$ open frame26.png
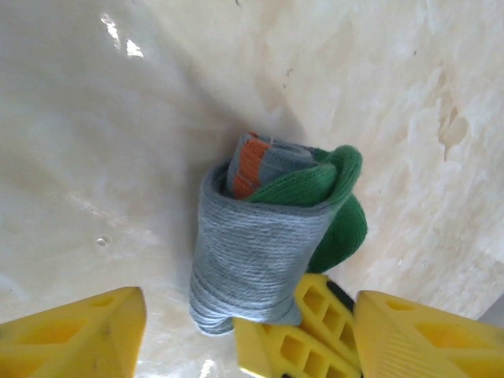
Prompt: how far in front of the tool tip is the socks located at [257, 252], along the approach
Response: around 18 millimeters

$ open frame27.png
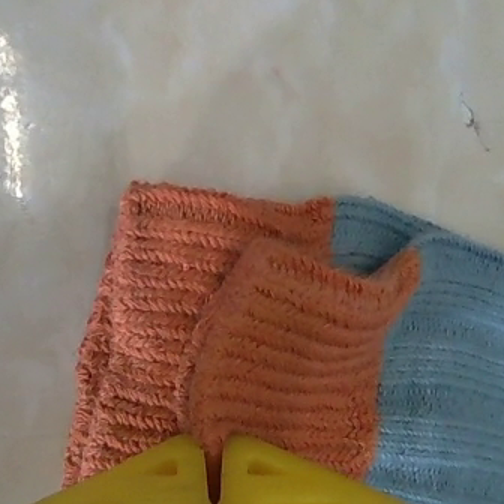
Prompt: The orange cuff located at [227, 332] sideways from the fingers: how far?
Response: right by 3 millimeters

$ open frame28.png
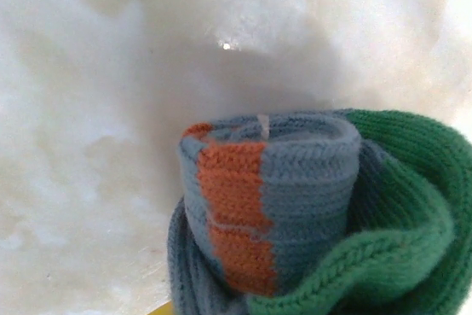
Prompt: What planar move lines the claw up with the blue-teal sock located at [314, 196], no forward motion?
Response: right by 10 millimeters; up by 42 millimeters

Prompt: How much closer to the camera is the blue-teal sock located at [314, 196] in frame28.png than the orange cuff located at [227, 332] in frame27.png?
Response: 30 millimeters

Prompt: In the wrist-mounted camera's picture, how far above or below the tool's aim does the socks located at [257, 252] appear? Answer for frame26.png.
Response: up by 6 millimeters

